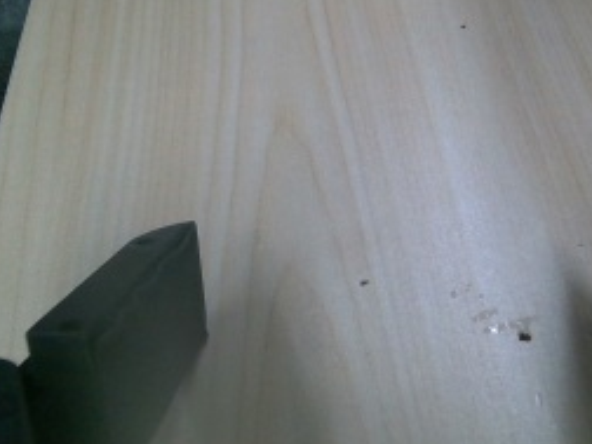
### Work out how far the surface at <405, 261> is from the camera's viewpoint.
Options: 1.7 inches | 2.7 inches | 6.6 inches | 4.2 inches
4.2 inches

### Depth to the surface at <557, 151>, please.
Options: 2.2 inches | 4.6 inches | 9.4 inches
4.6 inches

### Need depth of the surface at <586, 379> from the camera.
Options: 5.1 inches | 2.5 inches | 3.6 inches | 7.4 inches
3.6 inches

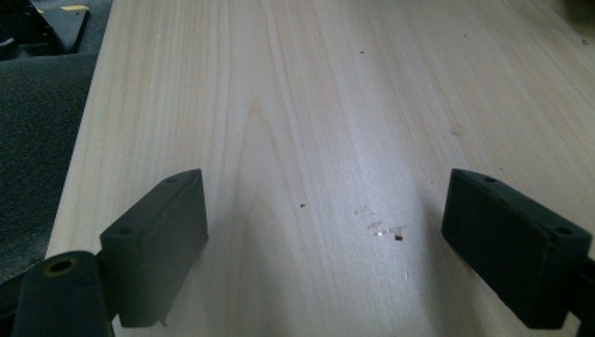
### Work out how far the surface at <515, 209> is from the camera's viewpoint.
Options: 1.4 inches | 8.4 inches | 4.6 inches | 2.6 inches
2.6 inches

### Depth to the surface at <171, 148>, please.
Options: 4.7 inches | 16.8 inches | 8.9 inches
4.7 inches

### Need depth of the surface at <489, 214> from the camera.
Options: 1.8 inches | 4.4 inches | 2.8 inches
2.8 inches

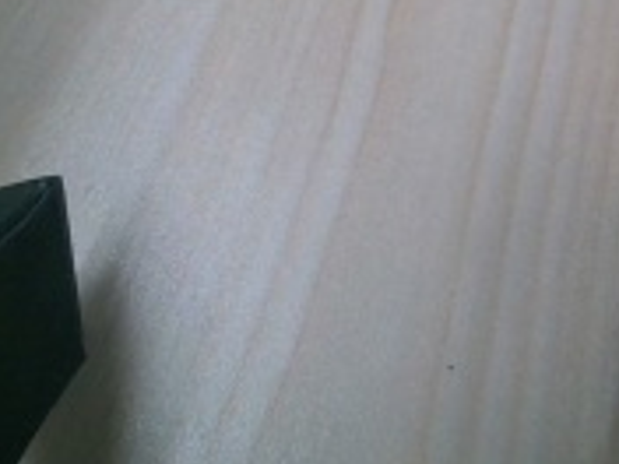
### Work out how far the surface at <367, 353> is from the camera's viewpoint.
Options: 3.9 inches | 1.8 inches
3.9 inches

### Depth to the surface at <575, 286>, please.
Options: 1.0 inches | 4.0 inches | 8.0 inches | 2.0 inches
4.0 inches

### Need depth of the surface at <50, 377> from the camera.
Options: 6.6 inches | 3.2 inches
3.2 inches

